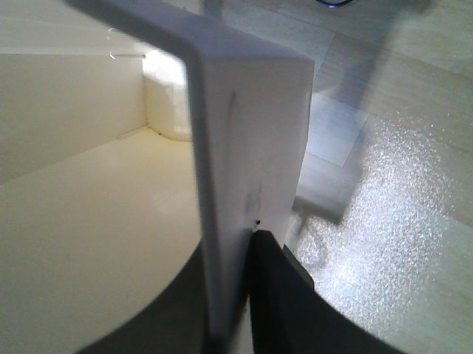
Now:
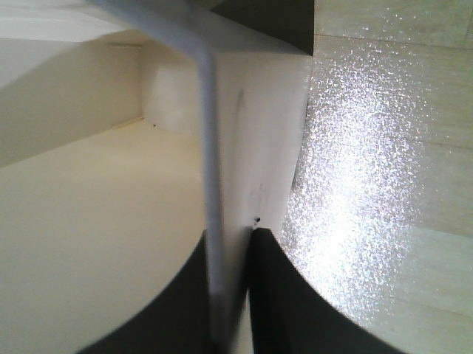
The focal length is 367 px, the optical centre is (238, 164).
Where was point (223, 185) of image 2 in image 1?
moved
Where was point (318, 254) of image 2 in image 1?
[365, 227]
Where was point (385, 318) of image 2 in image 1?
[406, 294]
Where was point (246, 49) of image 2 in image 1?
moved
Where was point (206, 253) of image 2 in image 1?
on the gripper
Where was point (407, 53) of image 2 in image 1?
out of view
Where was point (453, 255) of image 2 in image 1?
out of view
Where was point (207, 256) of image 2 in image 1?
on the gripper
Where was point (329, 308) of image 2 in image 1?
on the gripper
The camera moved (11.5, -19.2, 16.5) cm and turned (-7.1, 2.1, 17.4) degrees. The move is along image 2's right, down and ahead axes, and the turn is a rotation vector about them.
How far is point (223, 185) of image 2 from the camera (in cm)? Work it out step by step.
In image 1: it moved, so can't triangulate
Depth by eye ≈ 7.2 cm
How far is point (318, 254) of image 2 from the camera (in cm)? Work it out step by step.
In image 1: (365, 227)
Lens distortion: small
With the camera's turn undone = (365, 227) rotated by (7.1, -2.1, -17.4) degrees = (355, 143)
Disparity in y = 143 - 254 = -111 px
Pixels from centre = 143 - 164 = -21 px
Depth = (focal length * move down - pixels from centre * move ahead) / disparity = (367 * (-19.2) - (-21) * 16.5) / (-111) = (-7046.4 - (-346.5)) / (-111) = -6699.9 / (-111) = 60.4 cm
